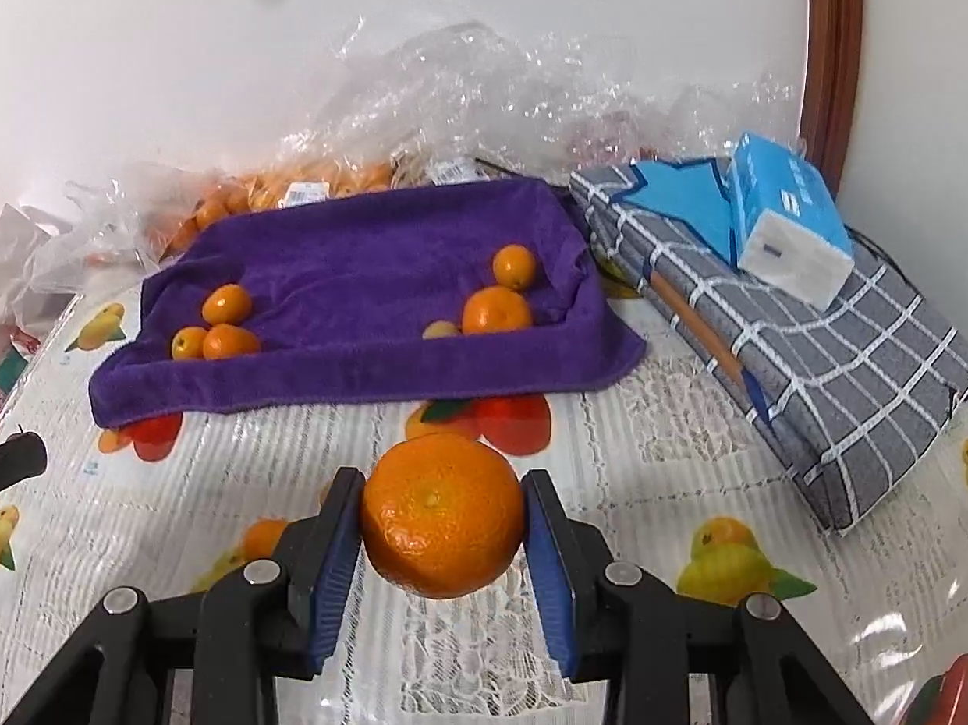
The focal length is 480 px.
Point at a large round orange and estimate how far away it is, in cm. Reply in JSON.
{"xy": [443, 500], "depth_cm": 10.1}
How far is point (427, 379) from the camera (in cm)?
28.0
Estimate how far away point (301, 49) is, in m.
0.45
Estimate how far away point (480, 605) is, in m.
0.20
